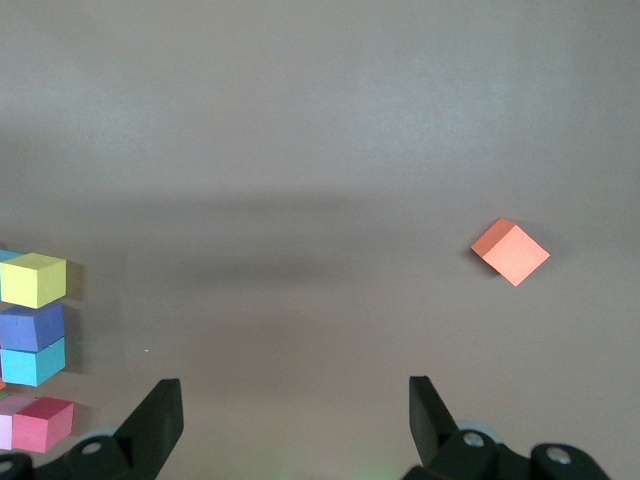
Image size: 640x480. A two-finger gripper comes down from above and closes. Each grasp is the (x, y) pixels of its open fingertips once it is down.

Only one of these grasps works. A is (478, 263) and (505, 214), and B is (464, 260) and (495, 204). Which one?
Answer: A

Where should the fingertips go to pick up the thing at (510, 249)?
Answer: [[489, 273], [532, 232]]

